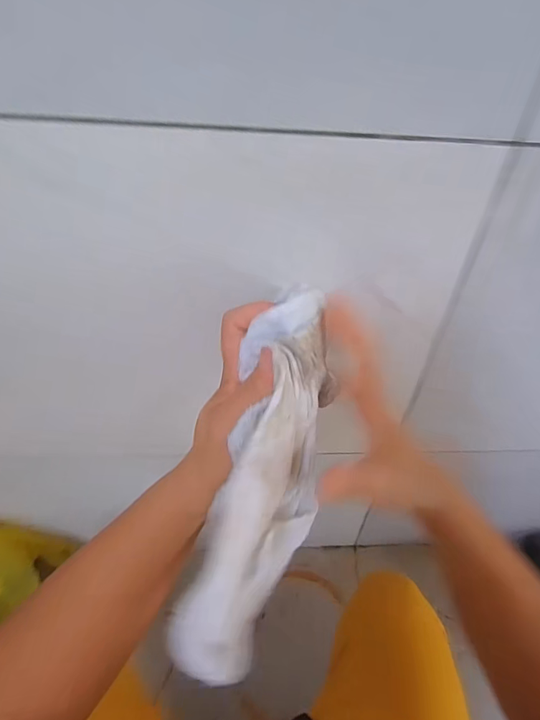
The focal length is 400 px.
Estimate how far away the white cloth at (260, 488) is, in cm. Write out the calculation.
Endpoints: (313, 292), (212, 685)
Physical size ≈ 24.5 cm
Apparent size = √((313 − 212)² + (685 − 292)²) = 406 px
Depth = focal length × physical size ÷ apparent size = 400 × 24.5 ÷ 406 = 24.1 cm
